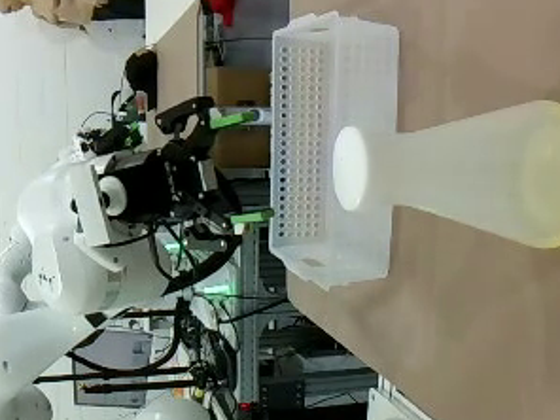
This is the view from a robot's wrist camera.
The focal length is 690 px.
Compute the depth of the flask at <479, 167> in camera coordinates. (in m) Answer in JSON. Answer: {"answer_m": 0.55}
Compare the spot at <110, 55> with the spot at <309, 252>: which one is closer to the camera? Answer in JSON. Answer: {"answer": "spot at <309, 252>"}
how much further is the spot at <44, 10> than the spot at <159, 16> from the cam
(in m) Answer in JSON. Answer: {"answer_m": 2.11}
